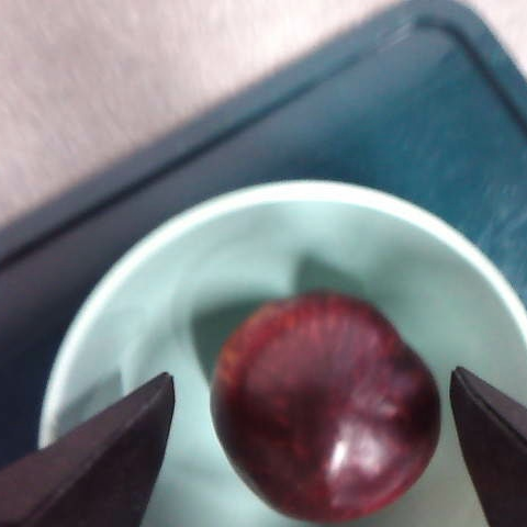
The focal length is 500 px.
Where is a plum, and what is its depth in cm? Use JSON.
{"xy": [327, 419], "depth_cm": 11.2}
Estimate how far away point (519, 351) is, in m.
0.14
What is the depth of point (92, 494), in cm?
8.6
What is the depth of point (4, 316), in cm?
16.2
